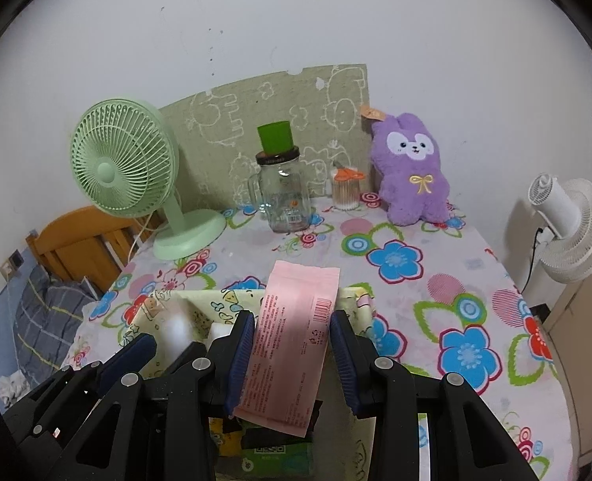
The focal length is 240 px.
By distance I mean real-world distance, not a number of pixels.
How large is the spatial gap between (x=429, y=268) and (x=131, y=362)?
338 millimetres

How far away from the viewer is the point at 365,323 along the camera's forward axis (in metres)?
0.142

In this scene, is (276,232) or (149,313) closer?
(149,313)

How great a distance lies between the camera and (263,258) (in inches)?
14.99

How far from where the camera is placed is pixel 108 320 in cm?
30.6

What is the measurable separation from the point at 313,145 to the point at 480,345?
17.72 inches

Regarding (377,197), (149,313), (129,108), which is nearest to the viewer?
(149,313)

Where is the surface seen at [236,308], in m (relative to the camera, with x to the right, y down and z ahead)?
(-0.048, 0.054, 0.186)

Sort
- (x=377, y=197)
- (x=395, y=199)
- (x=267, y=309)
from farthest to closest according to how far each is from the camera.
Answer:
(x=377, y=197)
(x=395, y=199)
(x=267, y=309)

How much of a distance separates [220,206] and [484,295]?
0.559 meters

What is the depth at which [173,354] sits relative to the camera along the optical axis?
0.200m

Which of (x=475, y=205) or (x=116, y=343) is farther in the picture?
(x=475, y=205)

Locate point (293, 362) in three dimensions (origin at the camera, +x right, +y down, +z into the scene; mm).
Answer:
(-1, 58, 105)

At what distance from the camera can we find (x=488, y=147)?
1.365ft

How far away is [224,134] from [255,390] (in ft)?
1.620

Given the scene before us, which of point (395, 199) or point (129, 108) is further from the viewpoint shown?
point (395, 199)

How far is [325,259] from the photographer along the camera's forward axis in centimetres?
35.3

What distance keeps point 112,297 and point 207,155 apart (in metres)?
0.361

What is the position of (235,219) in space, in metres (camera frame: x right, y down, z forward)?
(-0.131, -0.045, 0.512)

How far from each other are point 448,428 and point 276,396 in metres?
0.078

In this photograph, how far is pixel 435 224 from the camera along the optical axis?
1.244 ft

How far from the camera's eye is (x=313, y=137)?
0.467m

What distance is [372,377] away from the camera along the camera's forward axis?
0.229 feet
